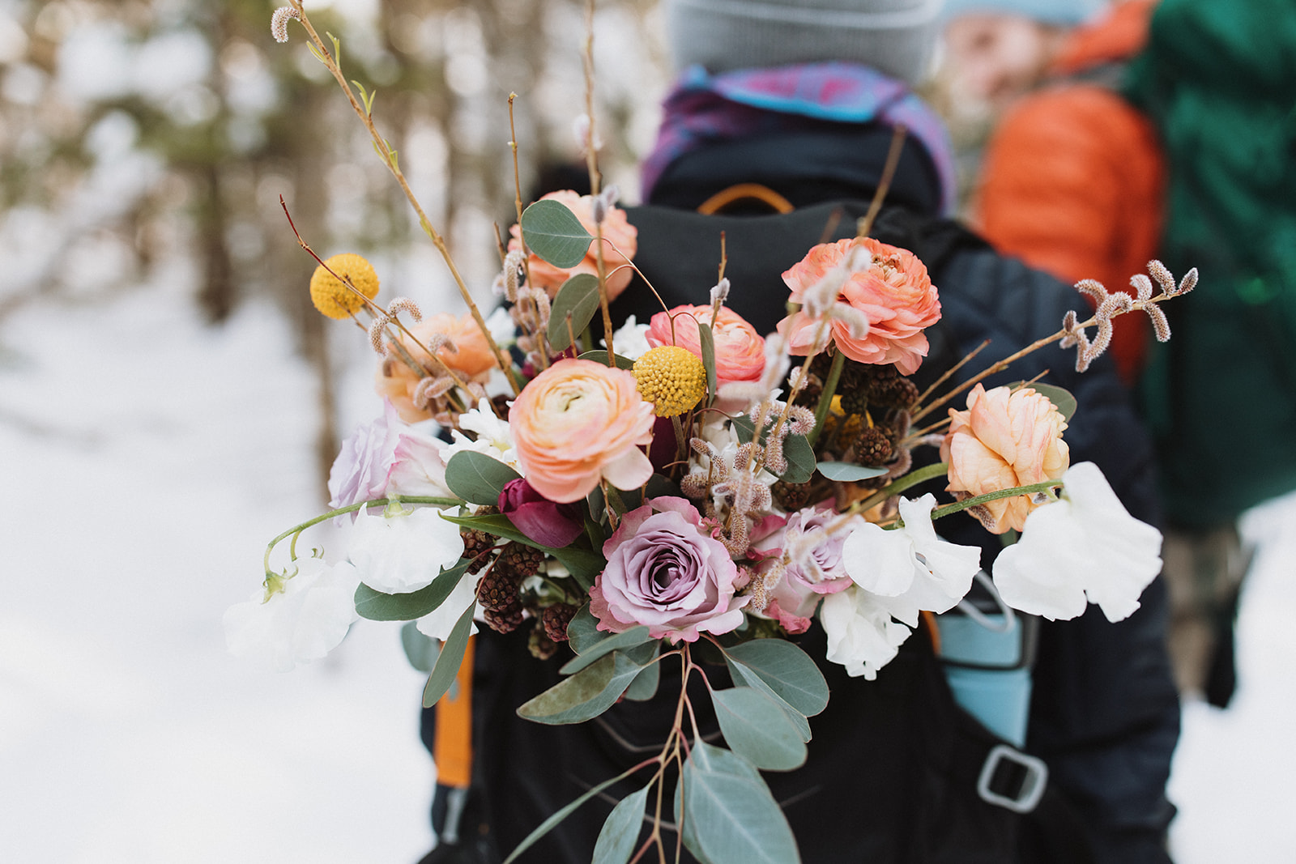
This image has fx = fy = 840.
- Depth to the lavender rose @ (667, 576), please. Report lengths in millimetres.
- Looks like 333 millimetres.
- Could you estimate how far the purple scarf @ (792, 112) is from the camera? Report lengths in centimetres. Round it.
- 60 centimetres, roughly.
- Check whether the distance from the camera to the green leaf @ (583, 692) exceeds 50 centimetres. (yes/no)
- No.
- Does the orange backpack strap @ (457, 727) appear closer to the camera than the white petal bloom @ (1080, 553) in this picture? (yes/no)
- No.
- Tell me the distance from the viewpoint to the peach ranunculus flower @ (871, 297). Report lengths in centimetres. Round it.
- It's roughly 32 centimetres from the lens.
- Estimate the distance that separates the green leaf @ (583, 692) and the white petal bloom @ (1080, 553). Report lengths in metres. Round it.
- I'd say 0.19 metres.
